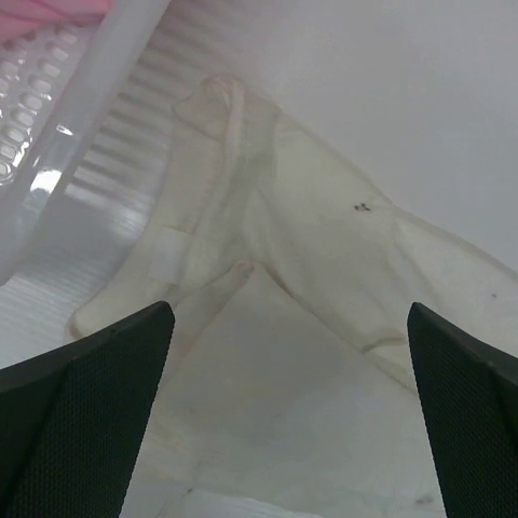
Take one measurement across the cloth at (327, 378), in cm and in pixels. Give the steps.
Real span ≈ 21.5 cm
Endpoints: (249, 496), (429, 226)
Apparent span = sqrt((429 - 249)^2 + (496 - 226)^2) = 324 px
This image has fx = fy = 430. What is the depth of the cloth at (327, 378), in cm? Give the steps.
Distance = focal length * real span / apparent span = 430 * 21.5 / 324 = 28.5 cm
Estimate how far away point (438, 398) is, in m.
0.114
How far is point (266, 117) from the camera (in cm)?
24.9
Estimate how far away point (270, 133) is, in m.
0.252
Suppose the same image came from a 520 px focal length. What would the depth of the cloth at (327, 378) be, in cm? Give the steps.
Distance = focal length * real span / apparent span = 520 * 21.5 / 324 = 34.5 cm
